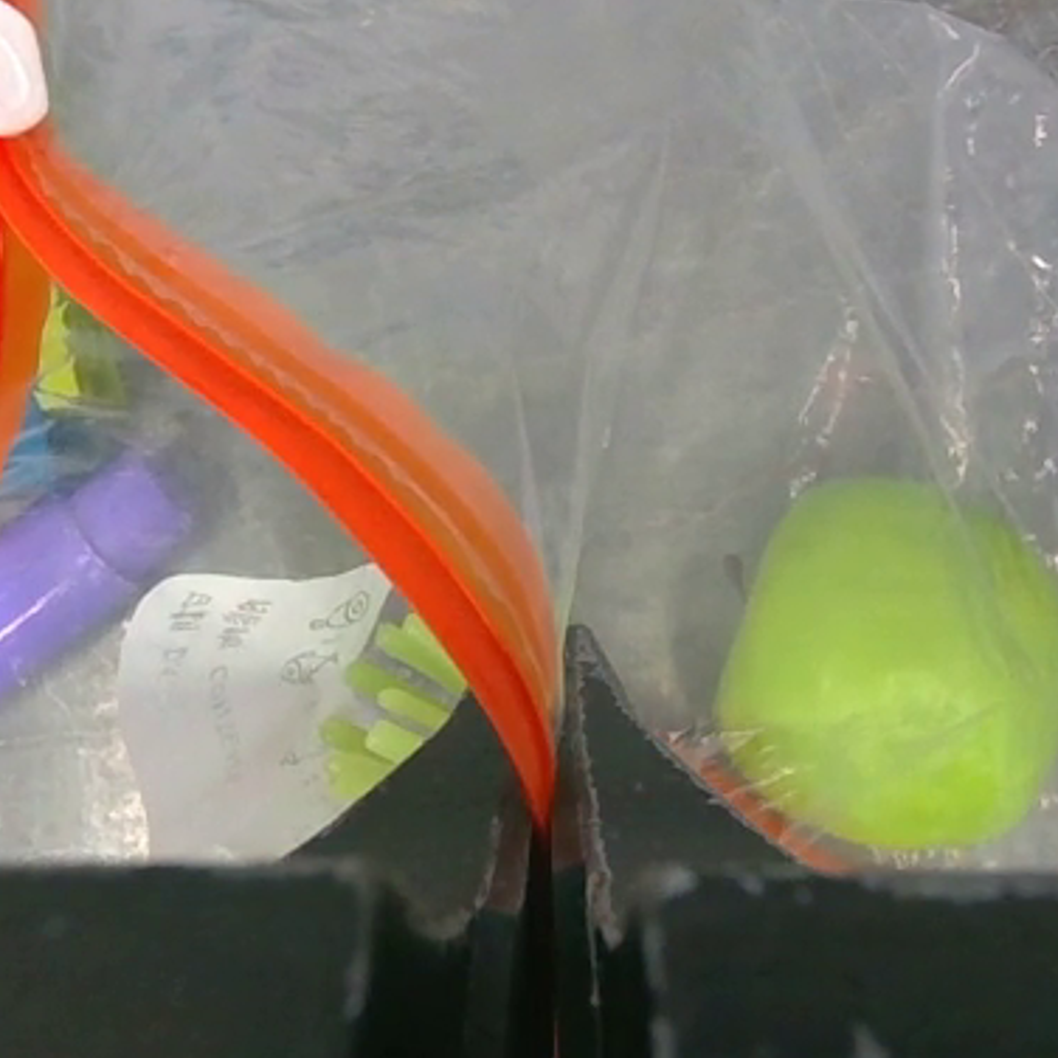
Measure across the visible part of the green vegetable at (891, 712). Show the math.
Real size ~ 8.5 cm
Edges: (849, 841), (959, 512)
Size in the image = sqrt((959 - 849)**2 + (841 - 512)**2) = 347 px
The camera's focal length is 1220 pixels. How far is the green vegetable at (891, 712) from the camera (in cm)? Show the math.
Distance = focal length * real size / size in the image = 1220 * 8.5 / 347 = 29.9 cm
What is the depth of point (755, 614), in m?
0.297
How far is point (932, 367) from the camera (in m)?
0.307
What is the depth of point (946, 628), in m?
0.294
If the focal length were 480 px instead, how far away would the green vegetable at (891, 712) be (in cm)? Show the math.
Distance = focal length * real size / size in the image = 480 * 8.5 / 347 = 11.8 cm
